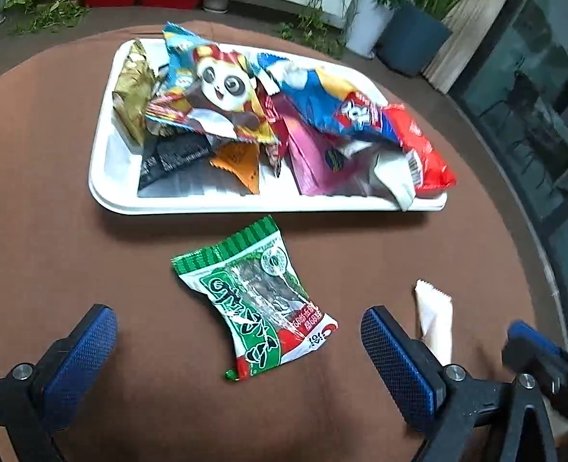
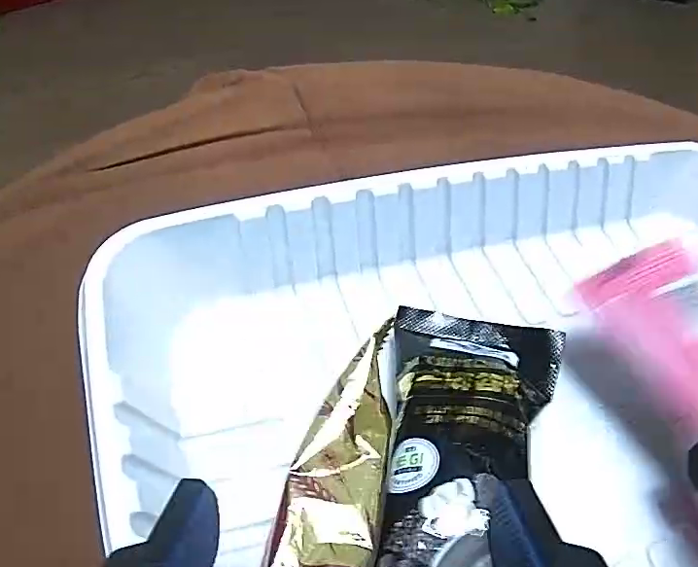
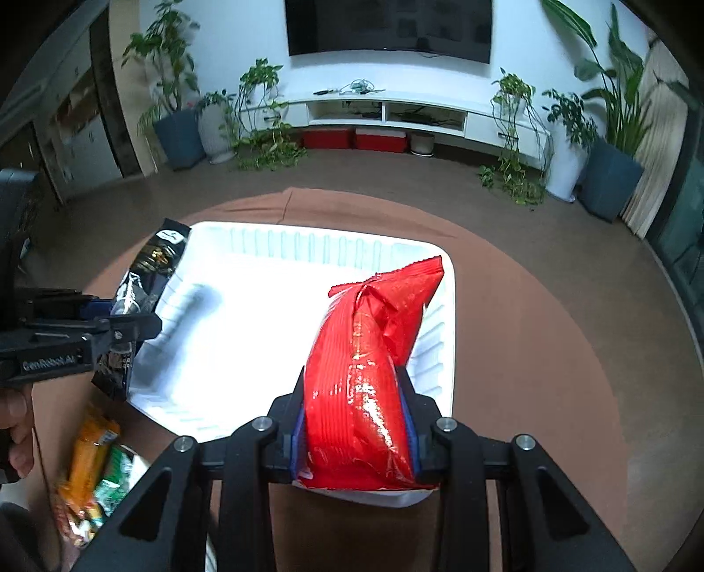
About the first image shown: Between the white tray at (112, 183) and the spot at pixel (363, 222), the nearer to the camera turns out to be the white tray at (112, 183).
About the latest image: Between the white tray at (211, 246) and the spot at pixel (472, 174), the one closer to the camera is the white tray at (211, 246).
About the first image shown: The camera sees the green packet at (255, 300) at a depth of 157 mm.
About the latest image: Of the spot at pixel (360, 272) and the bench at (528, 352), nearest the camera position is the bench at (528, 352).
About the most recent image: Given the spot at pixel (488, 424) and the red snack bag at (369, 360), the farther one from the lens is the spot at pixel (488, 424).
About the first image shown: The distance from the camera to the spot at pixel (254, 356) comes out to 144 mm.
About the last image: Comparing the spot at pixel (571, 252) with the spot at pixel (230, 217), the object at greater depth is the spot at pixel (571, 252).
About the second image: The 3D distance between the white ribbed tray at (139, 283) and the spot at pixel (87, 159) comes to 141 mm.
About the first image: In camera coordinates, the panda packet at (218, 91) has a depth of 163 mm.
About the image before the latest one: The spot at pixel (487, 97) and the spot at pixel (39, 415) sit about 297 mm from each other.
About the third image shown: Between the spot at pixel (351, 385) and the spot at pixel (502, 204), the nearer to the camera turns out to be the spot at pixel (351, 385).
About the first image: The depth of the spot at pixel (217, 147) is 185 mm.
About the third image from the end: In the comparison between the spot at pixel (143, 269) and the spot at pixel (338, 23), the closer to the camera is the spot at pixel (143, 269).
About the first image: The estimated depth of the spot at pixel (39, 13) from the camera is 937 mm.
